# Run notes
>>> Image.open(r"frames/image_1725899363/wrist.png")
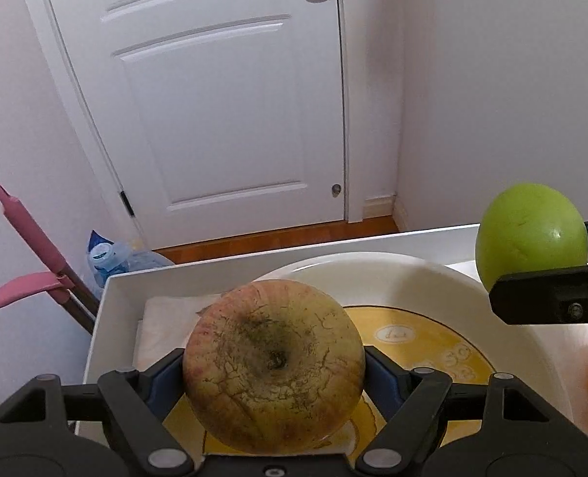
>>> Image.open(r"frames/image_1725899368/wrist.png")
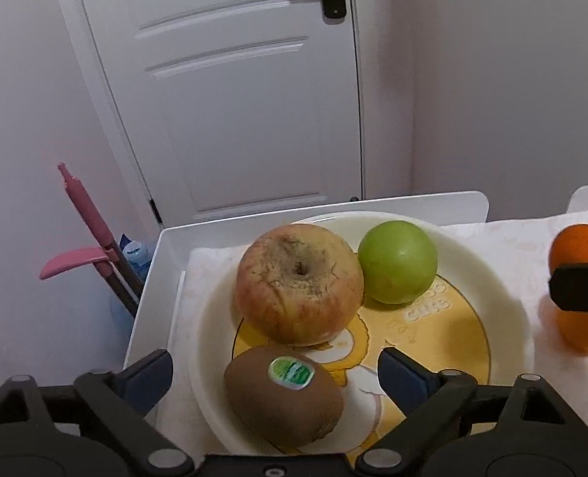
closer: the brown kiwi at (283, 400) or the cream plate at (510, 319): The brown kiwi
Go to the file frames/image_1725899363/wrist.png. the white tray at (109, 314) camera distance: 0.187 m
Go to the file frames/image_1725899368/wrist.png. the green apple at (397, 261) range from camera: 0.208 m
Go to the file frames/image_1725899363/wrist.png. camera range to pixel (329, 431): 0.113 m
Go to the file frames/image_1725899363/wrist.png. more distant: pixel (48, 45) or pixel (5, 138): Pixel (48, 45)
